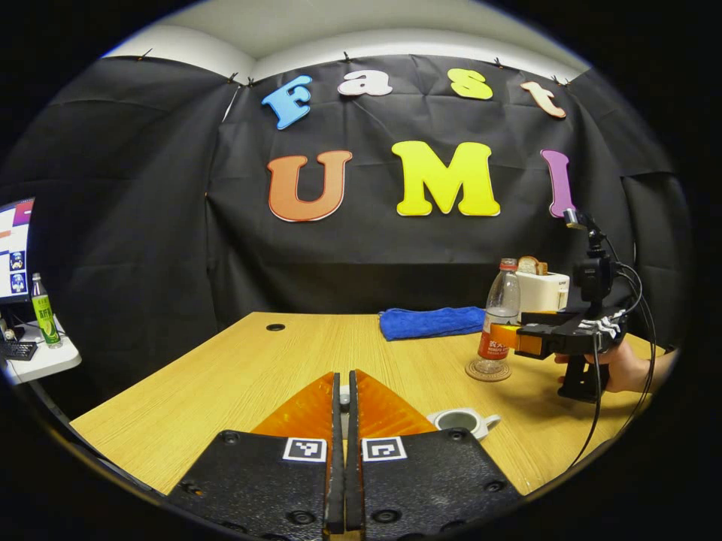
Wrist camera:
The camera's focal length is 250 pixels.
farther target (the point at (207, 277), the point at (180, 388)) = point at (207, 277)
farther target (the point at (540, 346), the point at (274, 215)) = point at (274, 215)
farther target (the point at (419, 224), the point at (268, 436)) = point at (419, 224)
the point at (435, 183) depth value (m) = 0.641
